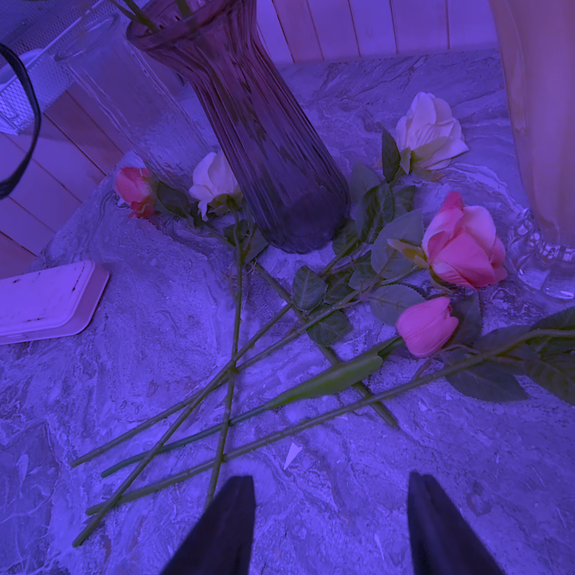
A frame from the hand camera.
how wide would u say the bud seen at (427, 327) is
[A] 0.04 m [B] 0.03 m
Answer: A
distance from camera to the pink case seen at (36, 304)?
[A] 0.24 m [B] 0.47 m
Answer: B
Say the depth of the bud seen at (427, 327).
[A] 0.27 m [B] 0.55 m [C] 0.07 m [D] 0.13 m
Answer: A
